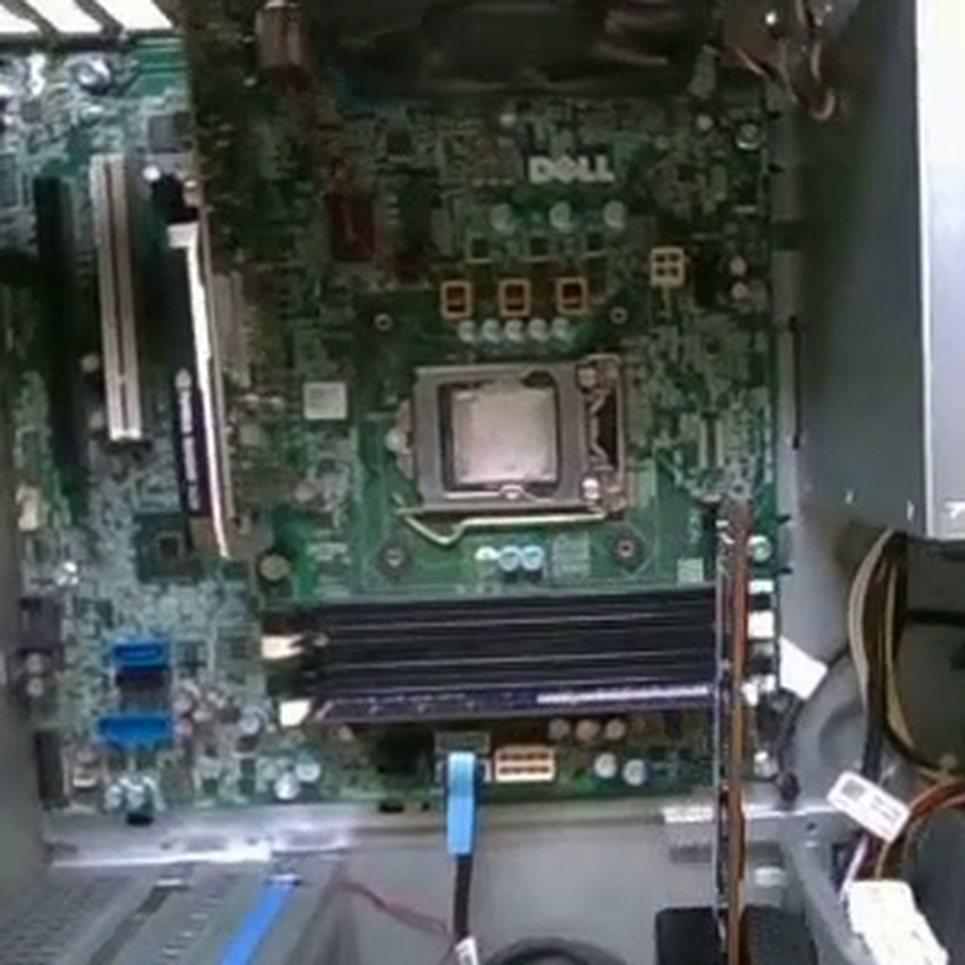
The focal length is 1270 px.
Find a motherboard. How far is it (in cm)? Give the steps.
Pixel: (394, 381)
Edge pixels: (10, 420), (776, 382)
Size in the image = √((776 - 10)² + (420 - 382)²) = 767 px
Real size ≈ 24.5 cm
Depth = focal length × real size / size in the image = 1270 × 24.5 / 767 = 40.6 cm
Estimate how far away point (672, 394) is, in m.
0.41
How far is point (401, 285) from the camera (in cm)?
40.2
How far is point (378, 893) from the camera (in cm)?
43.8
